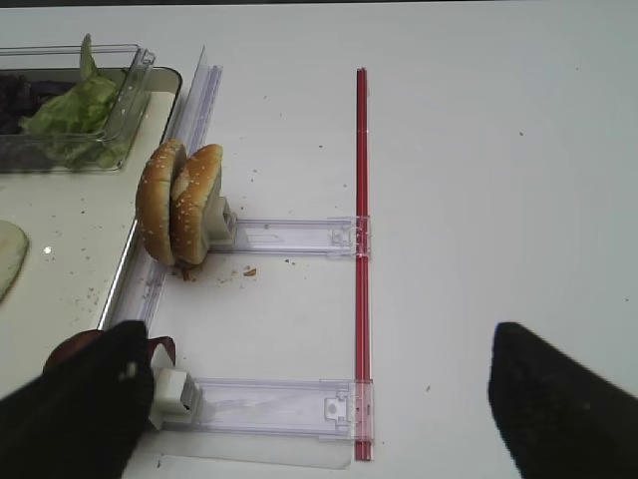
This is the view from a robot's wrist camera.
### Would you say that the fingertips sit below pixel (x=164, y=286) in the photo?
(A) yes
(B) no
A

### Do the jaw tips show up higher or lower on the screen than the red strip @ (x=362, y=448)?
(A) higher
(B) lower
A

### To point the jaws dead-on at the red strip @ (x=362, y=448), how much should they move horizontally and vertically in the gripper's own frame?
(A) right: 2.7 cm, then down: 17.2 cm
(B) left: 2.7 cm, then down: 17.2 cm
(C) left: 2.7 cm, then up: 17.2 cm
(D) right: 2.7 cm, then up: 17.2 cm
A

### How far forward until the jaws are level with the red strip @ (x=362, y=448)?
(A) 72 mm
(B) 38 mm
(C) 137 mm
C

